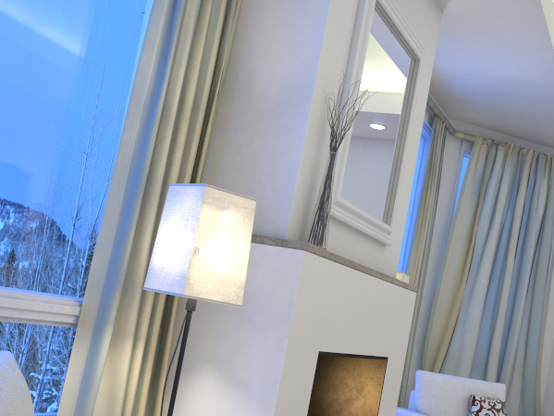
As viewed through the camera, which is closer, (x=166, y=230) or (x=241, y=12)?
(x=166, y=230)

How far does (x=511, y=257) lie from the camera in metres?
5.93

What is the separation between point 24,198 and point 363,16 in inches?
57.9

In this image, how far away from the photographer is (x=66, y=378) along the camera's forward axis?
7.90 ft

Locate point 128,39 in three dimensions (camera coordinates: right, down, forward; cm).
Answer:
(-47, -53, 265)

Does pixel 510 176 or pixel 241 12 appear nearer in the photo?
pixel 241 12

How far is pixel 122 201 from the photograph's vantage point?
252cm

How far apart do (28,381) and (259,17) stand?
59.0 inches

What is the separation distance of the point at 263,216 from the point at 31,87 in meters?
0.90

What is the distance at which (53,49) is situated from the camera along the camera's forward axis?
2.35 metres

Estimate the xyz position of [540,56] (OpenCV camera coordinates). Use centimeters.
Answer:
(142, -82, 444)

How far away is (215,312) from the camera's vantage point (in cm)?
277

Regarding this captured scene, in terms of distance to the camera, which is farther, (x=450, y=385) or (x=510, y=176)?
(x=510, y=176)

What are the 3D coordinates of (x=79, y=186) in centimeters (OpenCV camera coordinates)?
(-60, -6, 251)

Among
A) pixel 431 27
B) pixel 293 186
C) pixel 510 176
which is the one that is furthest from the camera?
pixel 510 176

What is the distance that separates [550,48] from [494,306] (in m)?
2.25

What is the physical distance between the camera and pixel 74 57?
7.97 ft

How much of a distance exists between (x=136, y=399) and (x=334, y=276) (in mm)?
826

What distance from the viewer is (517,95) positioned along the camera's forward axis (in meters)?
5.18

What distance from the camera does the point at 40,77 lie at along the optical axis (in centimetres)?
231

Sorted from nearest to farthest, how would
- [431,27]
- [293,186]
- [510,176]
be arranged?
[293,186], [431,27], [510,176]

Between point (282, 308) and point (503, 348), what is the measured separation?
3.72 metres

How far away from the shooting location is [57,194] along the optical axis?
7.95ft
